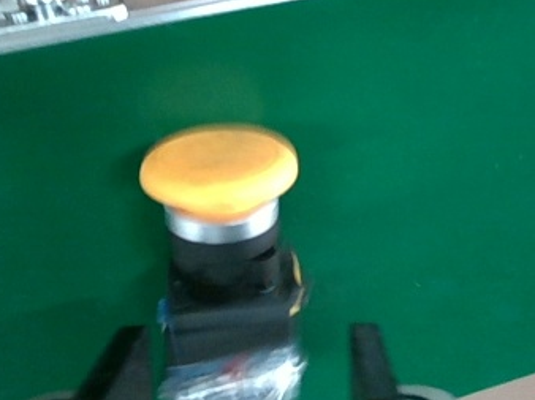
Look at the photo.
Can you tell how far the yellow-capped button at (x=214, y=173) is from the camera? 15.3 cm
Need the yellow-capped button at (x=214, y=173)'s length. 4.0 cm
